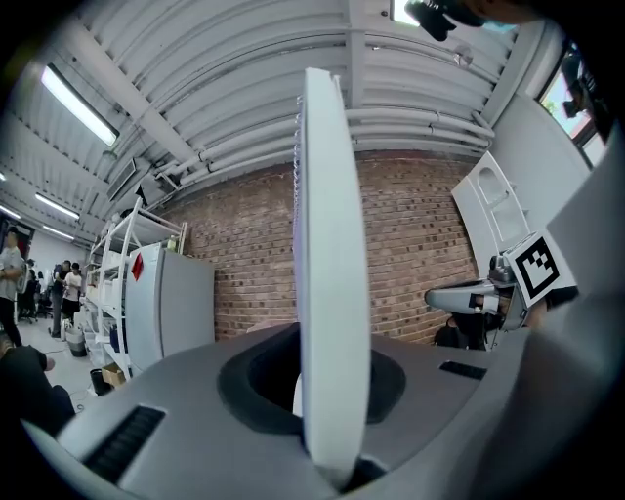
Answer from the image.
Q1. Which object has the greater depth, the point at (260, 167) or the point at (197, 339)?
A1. Farther: the point at (260, 167)

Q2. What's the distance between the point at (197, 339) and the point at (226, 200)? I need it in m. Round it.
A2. ~1.3 meters

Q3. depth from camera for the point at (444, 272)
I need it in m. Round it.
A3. Around 0.9 meters.

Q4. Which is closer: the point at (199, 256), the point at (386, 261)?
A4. The point at (386, 261) is closer to the camera.

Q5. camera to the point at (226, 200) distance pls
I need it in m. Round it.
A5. Estimated at 1.4 meters.

